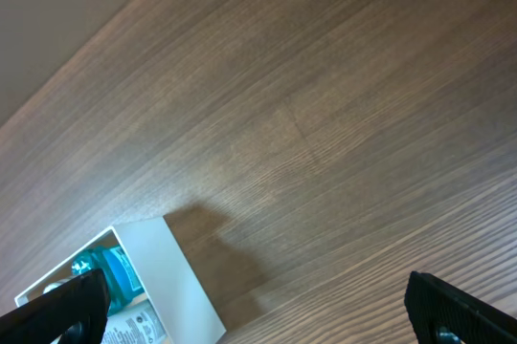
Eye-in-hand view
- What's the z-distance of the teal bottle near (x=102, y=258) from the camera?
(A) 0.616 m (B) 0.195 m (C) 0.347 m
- (C)
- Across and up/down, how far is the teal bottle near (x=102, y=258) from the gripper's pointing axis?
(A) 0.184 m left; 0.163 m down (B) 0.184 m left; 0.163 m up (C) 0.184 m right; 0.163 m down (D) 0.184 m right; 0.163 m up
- (A)
